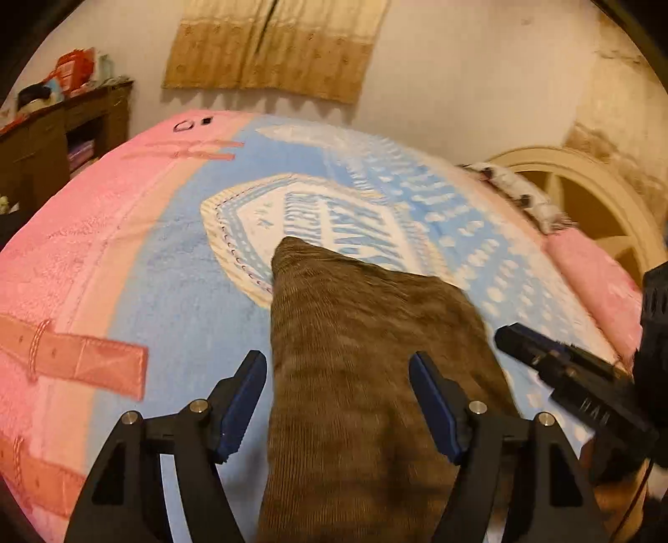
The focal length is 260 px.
Operator: The surface at (398, 174) and the surface at (439, 99): which is further from the camera? Answer in a sentence.
Robot: Ranking the surface at (398, 174) and the surface at (439, 99) by depth, the farther comes out as the surface at (439, 99).
Operator: The surface at (401, 357) and the surface at (169, 229): which is further from the camera? Answer in a sentence.
Robot: Ranking the surface at (401, 357) and the surface at (169, 229) by depth, the farther comes out as the surface at (169, 229).
Operator: The surface at (157, 193) and the surface at (501, 303): which is further from the camera? Answer in a sentence.
Robot: Ranking the surface at (157, 193) and the surface at (501, 303) by depth, the farther comes out as the surface at (501, 303).
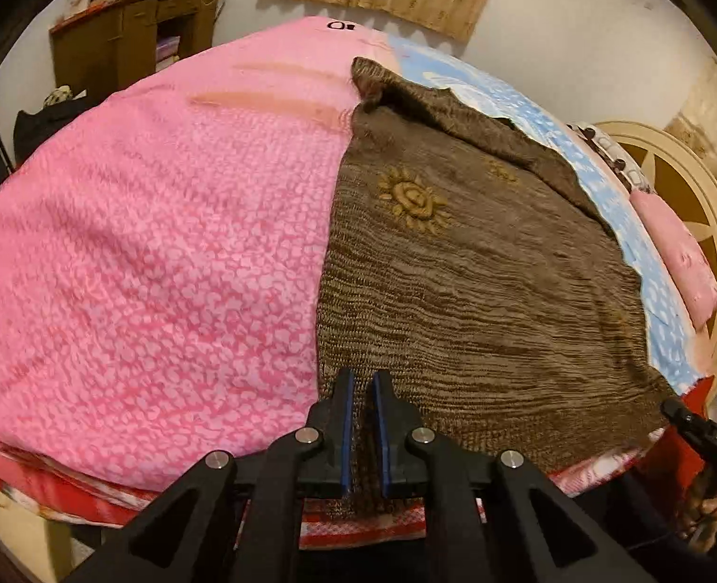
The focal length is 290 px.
Operator: The surface at (397, 517) and the surface at (349, 198): which is further from the camera? Answer in a sentence.
Robot: Ranking the surface at (397, 517) and the surface at (349, 198) by depth, the farther comes out as the surface at (349, 198).
Operator: The surface at (309, 121) and the surface at (401, 302): which is further from the camera? Answer in a sentence.
Robot: Ranking the surface at (309, 121) and the surface at (401, 302) by depth, the farther comes out as the surface at (309, 121).
Operator: The surface at (532, 409) and the surface at (258, 541): which is further from the camera? Answer in a sentence.
Robot: Ranking the surface at (532, 409) and the surface at (258, 541) by depth, the farther comes out as the surface at (532, 409).
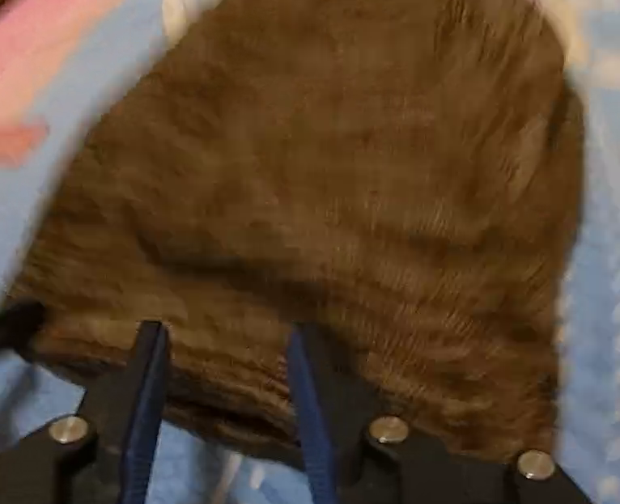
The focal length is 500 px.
Operator: The surface at (243, 290) and the surface at (475, 330): which is further from the camera? Answer in a sentence.
Robot: Ranking the surface at (243, 290) and the surface at (475, 330) by depth, the farther comes out as the surface at (243, 290).
Operator: The surface at (235, 488) and the surface at (163, 85): which is further from the camera? Answer in a sentence.
Robot: Ranking the surface at (235, 488) and the surface at (163, 85) by depth, the farther comes out as the surface at (163, 85).
Operator: The surface at (1, 286) and the surface at (433, 354): which is further from the camera? Answer in a sentence.
Robot: Ranking the surface at (1, 286) and the surface at (433, 354) by depth, the farther comes out as the surface at (1, 286).
